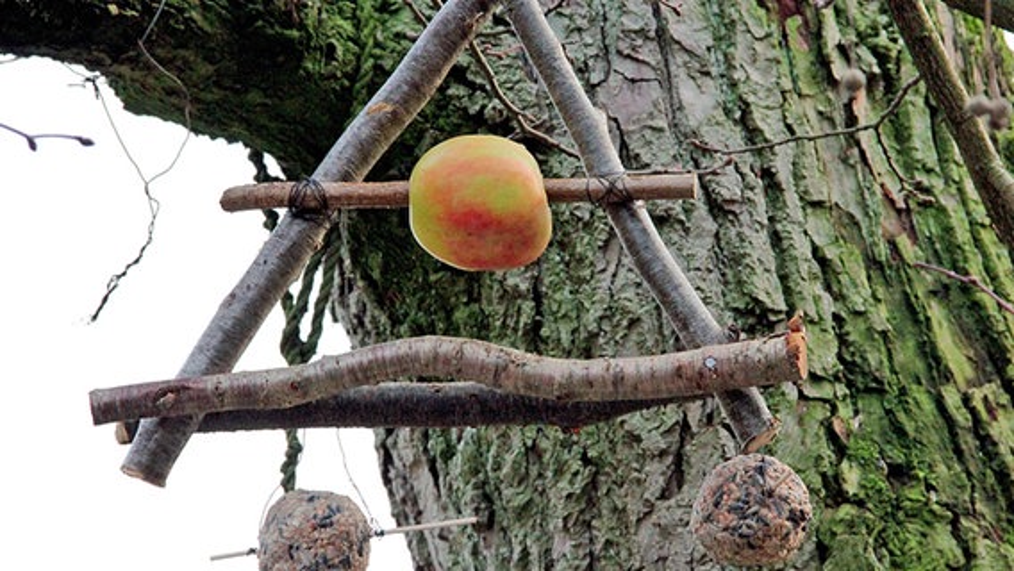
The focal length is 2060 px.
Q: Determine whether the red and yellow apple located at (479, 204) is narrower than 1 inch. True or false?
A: False
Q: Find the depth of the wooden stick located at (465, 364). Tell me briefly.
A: Approximately 39 inches.
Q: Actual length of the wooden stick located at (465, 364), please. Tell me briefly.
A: It's 13 inches long.
